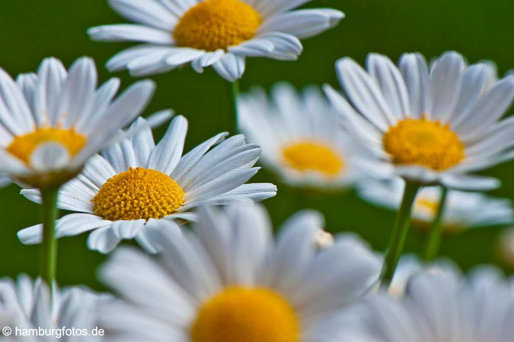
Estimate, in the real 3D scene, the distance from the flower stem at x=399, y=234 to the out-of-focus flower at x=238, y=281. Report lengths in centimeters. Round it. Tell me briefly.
Approximately 3 cm.
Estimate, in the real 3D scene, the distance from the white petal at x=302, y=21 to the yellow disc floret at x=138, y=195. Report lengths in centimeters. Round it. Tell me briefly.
Approximately 5 cm.
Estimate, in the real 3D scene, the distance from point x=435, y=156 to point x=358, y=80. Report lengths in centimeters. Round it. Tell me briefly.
Approximately 2 cm.
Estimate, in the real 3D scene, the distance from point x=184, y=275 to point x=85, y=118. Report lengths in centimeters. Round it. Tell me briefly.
Approximately 4 cm.
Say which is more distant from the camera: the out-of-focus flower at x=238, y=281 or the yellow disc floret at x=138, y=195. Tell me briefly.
Probably the yellow disc floret.
